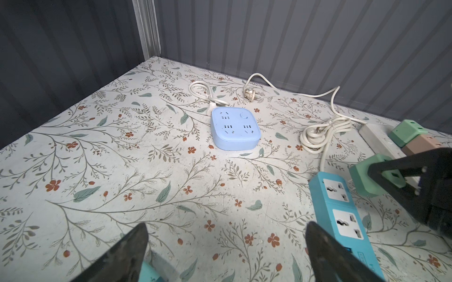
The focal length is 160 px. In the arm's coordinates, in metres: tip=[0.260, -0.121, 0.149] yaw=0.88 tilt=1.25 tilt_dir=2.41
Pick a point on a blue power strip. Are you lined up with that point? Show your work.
Blue power strip: pixel (336, 212)
Spot straight below the gripper: (208, 272)
Offset right in the image ≈ 0.183 m
Offset up in the image ≈ 0.064 m
Image right, in the arm's axes = (cos(yaw), sin(yaw)) = (cos(0.88), sin(0.88)) = (0.637, 0.771)
Image up, in the arm's axes = (-sin(yaw), cos(yaw)) = (-0.771, 0.637)
Move = offset right × image right + offset up × image up = 0.183 × (0.637, 0.771) + 0.064 × (-0.771, 0.637) = (0.067, 0.182) m
New position = tip + move = (0.260, -0.121) + (0.067, 0.182) = (0.327, 0.061) m
Length of the move = √(0.067² + 0.182²) = 0.194 m
Lined up (within 0.02 m)? 0.194 ≥ 0.02, so no
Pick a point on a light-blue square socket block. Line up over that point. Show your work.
Light-blue square socket block: pixel (236, 131)
Spot straight below the gripper: (208, 272)
Offset right in the image ≈ 0.038 m
Offset up in the image ≈ 0.202 m
Image right, in the arm's axes = (cos(yaw), sin(yaw)) = (cos(0.88), sin(0.88)) = (0.637, 0.771)
Image up, in the arm's axes = (-sin(yaw), cos(yaw)) = (-0.771, 0.637)
Move = offset right × image right + offset up × image up = 0.038 × (0.637, 0.771) + 0.202 × (-0.771, 0.637) = (-0.132, 0.158) m
New position = tip + move = (0.260, -0.121) + (-0.132, 0.158) = (0.128, 0.037) m
Length of the move = √((-0.132)² + 0.158²) = 0.206 m
Lined up to begin with (within 0.02 m)? 0.206 ≥ 0.02, so no
